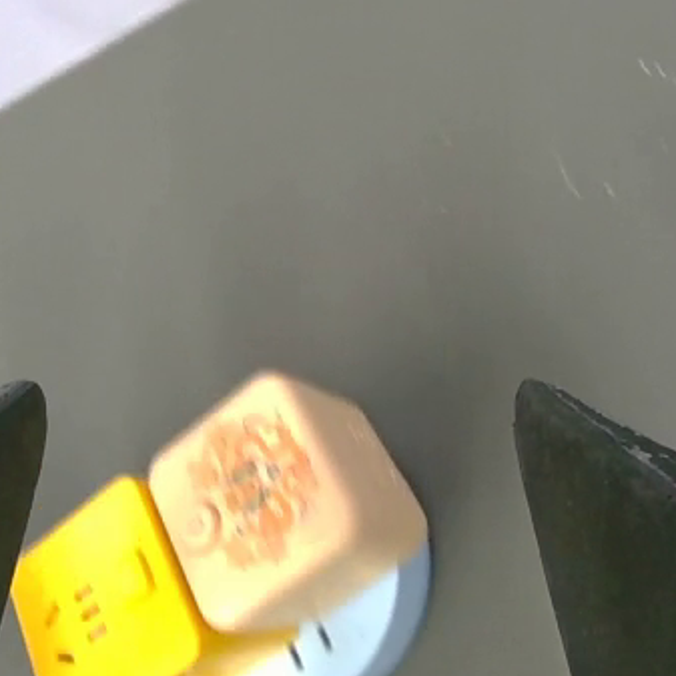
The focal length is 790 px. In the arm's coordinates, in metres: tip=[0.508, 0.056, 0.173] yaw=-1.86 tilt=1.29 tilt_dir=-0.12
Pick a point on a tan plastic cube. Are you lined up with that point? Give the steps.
Tan plastic cube: at (287, 506)
Going straight down, the gripper lands at: (505, 488)
Error right in the picture: about -0.036 m
Error up in the picture: about -0.012 m
Picture right, in the arm's axes = (cos(yaw), sin(yaw)) = (cos(-1.86), sin(-1.86)) = (-0.285, -0.958)
Picture up, in the arm's axes = (-sin(yaw), cos(yaw)) = (0.958, -0.285)
Move = error right * picture right + error up * picture up = -0.036 * (-0.285, -0.958) + (-0.012) * (0.958, -0.285) = (-0.001, 0.038) m
Target = tip + move = (0.508, 0.056) + (-0.001, 0.038) = (0.507, 0.094) m
Length of the move = sqrt((-0.001)^2 + 0.038^2) = 0.038 m
Lined up (within 0.02 m)? 0.038 >= 0.02, so no
